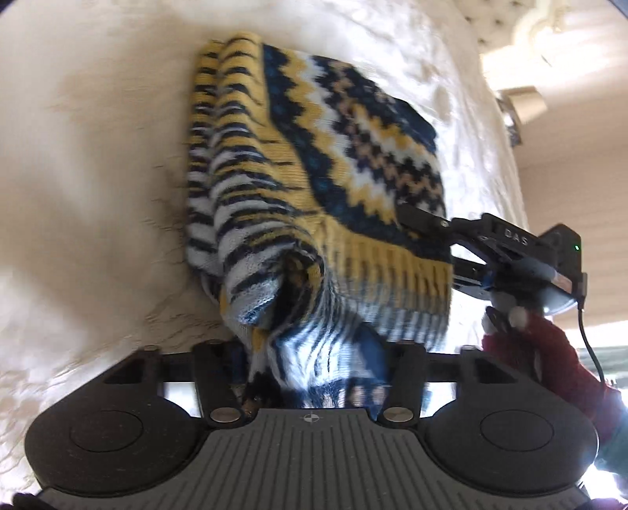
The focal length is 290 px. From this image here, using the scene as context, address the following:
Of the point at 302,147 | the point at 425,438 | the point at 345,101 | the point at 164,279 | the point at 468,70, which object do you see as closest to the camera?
the point at 425,438

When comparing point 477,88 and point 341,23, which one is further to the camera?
point 477,88

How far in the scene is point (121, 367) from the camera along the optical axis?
0.073 meters

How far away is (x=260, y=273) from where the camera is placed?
9.4cm

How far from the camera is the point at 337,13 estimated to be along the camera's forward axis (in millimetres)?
230

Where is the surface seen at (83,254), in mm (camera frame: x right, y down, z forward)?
(-87, -3, 86)

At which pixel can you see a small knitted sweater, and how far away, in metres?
(314, 165), 0.158 metres

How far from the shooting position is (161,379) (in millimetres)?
73

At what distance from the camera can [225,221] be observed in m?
0.104

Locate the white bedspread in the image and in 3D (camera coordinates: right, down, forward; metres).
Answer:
(79, 156), at (-0.093, -0.042, 0.083)

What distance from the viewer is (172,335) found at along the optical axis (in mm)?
111

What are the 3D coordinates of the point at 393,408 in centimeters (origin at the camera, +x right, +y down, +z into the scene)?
(2.0, 3.6, 6.3)

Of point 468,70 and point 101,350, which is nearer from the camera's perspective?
point 101,350

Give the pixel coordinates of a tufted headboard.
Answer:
(502,19)

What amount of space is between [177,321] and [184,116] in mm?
96

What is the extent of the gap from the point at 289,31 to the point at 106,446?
260 mm

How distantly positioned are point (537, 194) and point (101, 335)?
2.540 metres

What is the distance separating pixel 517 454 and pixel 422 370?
1.63 inches

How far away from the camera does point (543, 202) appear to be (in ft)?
5.490

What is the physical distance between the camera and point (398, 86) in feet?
0.990
